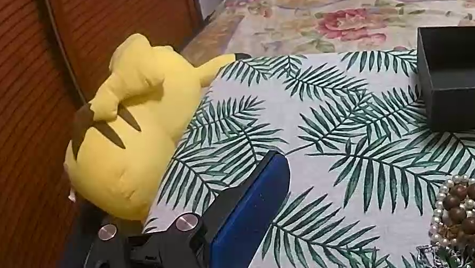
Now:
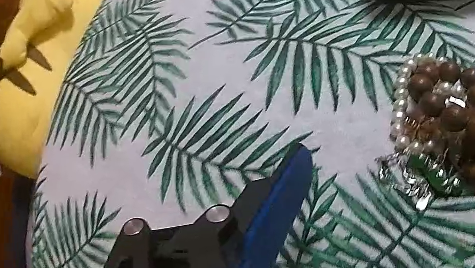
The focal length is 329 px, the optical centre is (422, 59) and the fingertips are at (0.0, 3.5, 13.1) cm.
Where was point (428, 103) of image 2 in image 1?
[454, 214]
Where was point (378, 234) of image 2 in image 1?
out of view
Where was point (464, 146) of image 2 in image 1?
out of view
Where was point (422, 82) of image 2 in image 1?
[452, 199]
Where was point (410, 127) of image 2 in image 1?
[442, 228]
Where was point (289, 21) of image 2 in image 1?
[362, 142]
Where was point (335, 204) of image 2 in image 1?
out of view
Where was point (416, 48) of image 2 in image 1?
[456, 170]
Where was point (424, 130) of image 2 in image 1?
[451, 231]
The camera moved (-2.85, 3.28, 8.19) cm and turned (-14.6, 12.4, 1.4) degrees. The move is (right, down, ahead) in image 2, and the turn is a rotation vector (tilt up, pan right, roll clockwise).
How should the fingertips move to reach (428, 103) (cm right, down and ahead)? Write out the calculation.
Match in image 1: (454, 214)
Lens distortion: too large to triangulate
Depth: about 16.8 cm
Right of the camera = (x - centre x) * depth / focal length = (428 - 422) * 16.8 / 329 = 0.3 cm
Down from the camera = (y - centre y) * depth / focal length = (103 - 59) * 16.8 / 329 = 2.2 cm
From the fingertips = (right, down, depth) - fingertips = (0.3, 2.2, 16.8) - (0.0, 3.5, 13.1) = (0.3, -1.3, 3.7) cm
Between the fingers? no
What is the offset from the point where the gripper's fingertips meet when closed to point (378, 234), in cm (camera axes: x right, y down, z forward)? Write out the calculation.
Match in image 1: out of view, so can't triangulate
Depth: about 13.8 cm
Right of the camera: about -2.1 cm
Down from the camera: about 8.2 cm
From the fingertips = (right, down, depth) - fingertips = (-2.1, 8.2, 13.8) - (0.0, 3.5, 13.1) = (-2.1, 4.7, 0.7) cm
Between the fingers? no
